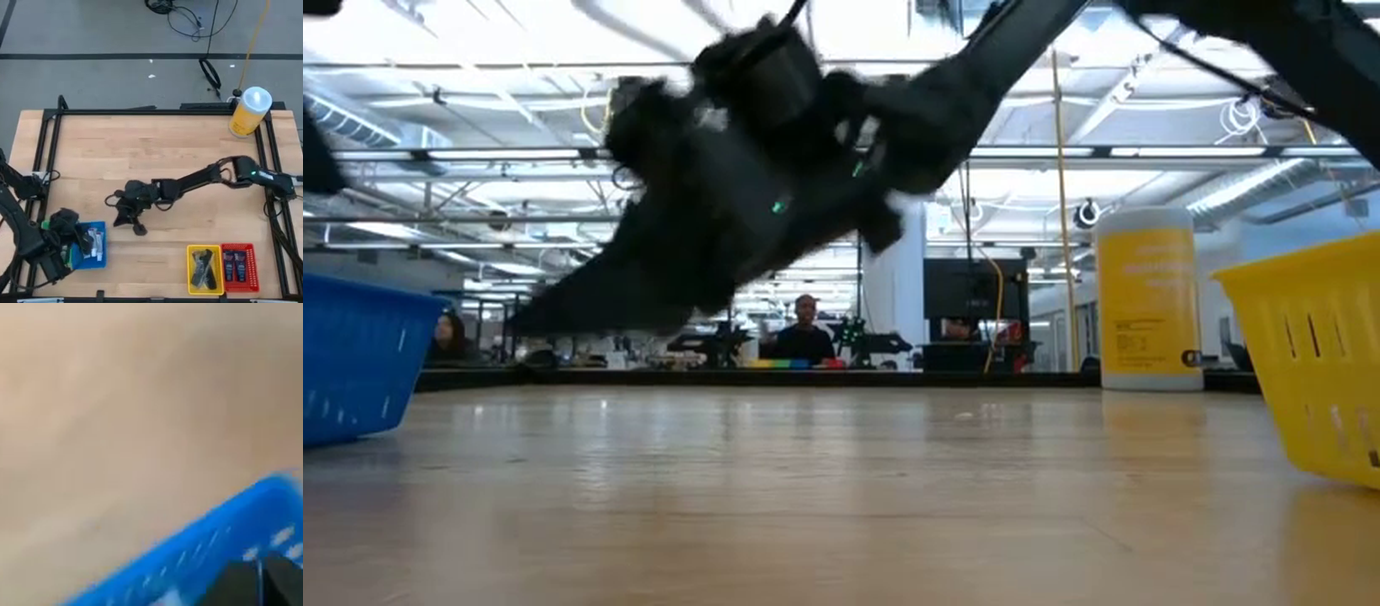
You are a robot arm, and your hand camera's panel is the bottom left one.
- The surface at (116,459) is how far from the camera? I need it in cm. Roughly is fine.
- about 23 cm
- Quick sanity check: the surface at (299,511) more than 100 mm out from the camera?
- yes
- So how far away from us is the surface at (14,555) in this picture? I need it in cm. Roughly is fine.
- about 21 cm
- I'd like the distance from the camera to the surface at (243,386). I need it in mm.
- about 249 mm
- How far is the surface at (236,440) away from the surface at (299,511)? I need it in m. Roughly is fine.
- about 0.05 m
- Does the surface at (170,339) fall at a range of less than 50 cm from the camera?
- yes
